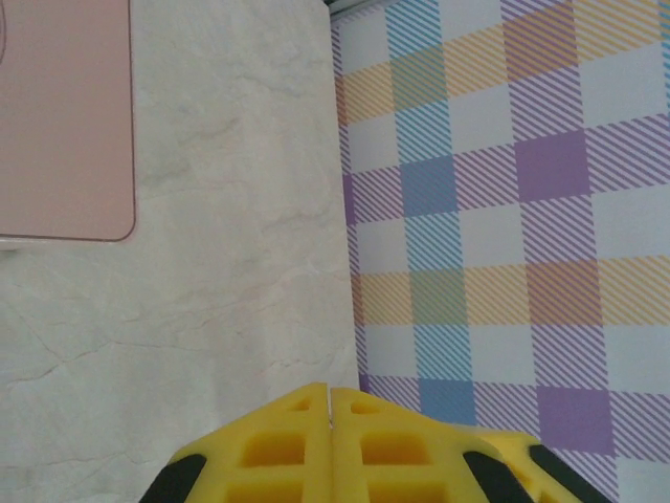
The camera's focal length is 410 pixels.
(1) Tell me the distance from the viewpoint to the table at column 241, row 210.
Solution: 0.450 m
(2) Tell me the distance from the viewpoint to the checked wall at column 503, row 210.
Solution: 0.607 m
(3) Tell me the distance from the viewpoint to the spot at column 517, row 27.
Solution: 0.589 m
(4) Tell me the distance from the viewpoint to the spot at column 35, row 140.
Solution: 0.198 m
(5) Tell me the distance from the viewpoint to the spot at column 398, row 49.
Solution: 0.679 m
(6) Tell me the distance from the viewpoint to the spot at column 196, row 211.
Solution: 0.394 m
